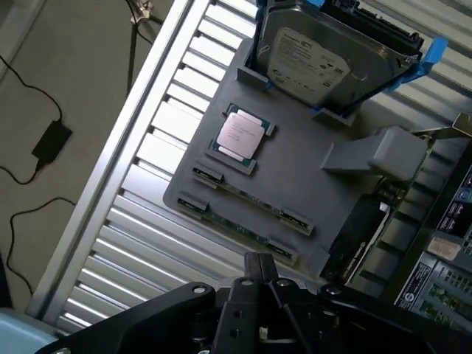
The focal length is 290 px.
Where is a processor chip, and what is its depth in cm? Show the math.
Position in the image: (241, 134)
Endpoints: (222, 128), (257, 146)
Span in pixels = sqrt((257 - 222)^2 + (146 - 128)^2) = 39 px
Real span: about 4.2 cm
Distance from the camera = focal length * real span / span in pixels = 290 * 4.2 / 39 = 31.2 cm
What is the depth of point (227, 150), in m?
0.31
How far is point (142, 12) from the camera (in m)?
0.80
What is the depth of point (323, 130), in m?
0.32
